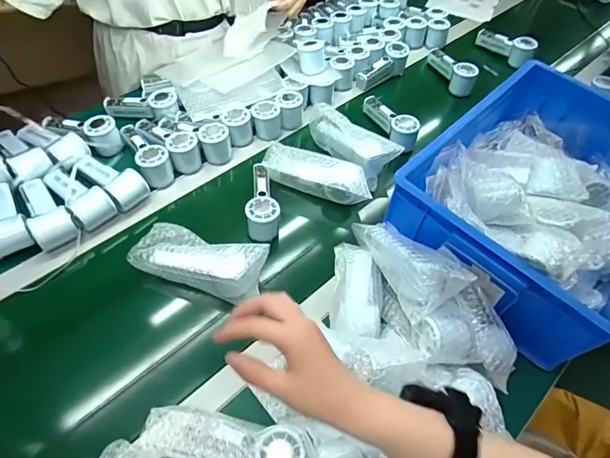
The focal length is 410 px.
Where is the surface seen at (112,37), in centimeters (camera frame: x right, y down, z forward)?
(-39.6, -39.4, 83.8)

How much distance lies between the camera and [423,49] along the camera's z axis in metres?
1.083

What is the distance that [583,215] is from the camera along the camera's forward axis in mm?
548

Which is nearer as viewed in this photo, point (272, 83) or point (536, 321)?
point (536, 321)

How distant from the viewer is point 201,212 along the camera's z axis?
34.46 inches

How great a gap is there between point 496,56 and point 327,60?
1.634 feet

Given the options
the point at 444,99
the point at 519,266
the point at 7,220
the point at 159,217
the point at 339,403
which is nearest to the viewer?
the point at 339,403

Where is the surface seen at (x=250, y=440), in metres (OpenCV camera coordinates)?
(-0.063, 0.246, 0.474)

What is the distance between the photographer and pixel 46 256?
0.646 meters

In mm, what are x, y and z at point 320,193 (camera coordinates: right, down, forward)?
(29, -67, 762)

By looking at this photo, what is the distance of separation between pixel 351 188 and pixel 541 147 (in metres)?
0.348

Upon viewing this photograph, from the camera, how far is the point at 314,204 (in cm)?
81.1

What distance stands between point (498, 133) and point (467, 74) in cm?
27.3

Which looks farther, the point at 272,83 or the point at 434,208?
the point at 272,83

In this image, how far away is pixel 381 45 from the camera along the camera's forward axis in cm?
97.4

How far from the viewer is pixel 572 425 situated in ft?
3.953

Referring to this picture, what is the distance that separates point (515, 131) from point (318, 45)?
1.411 ft

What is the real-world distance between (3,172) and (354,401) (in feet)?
2.353

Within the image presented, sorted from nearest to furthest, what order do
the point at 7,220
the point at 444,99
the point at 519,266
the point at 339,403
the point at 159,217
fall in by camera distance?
1. the point at 339,403
2. the point at 519,266
3. the point at 7,220
4. the point at 159,217
5. the point at 444,99

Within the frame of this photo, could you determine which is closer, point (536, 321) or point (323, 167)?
point (536, 321)

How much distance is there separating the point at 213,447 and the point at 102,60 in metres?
0.833

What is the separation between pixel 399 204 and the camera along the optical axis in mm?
625

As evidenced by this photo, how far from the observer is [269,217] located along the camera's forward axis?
0.673 metres
